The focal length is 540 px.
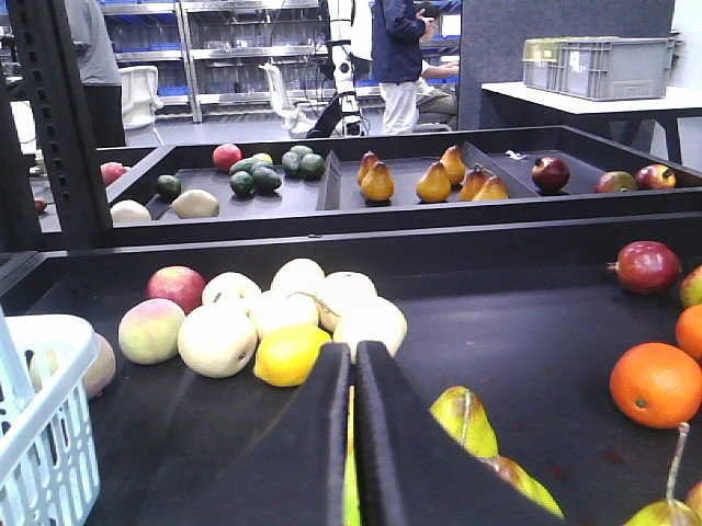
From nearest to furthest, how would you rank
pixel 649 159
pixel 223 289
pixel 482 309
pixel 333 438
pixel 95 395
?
pixel 333 438
pixel 95 395
pixel 223 289
pixel 482 309
pixel 649 159

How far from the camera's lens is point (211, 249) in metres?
0.819

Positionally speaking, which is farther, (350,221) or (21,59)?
(350,221)

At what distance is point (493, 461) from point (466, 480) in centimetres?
32.4

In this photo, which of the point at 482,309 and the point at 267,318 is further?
the point at 482,309

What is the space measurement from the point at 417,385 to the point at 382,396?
523mm

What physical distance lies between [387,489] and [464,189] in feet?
3.551

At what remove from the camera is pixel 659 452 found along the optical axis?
0.488 meters

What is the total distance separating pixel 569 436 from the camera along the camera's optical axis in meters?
0.511

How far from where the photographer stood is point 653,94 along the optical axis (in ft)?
6.810

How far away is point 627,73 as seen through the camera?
2030 mm

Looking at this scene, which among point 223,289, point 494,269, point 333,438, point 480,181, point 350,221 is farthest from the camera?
point 480,181

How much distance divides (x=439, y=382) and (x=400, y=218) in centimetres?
39.3

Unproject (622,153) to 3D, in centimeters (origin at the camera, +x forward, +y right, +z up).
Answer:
(128.1, 64.2, 21.9)

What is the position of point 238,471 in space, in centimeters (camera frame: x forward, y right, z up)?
(7.0, -1.4, -2.9)

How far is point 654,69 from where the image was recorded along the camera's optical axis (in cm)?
204.1

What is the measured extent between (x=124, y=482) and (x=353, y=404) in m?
0.455

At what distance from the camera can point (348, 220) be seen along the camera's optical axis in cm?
92.8

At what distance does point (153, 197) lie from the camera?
130.1cm

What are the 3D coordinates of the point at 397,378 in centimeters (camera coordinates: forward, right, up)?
(9.9, 0.9, -2.4)

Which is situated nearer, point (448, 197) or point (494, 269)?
point (494, 269)

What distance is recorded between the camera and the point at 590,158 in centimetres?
141.4

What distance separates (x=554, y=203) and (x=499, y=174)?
0.319 metres
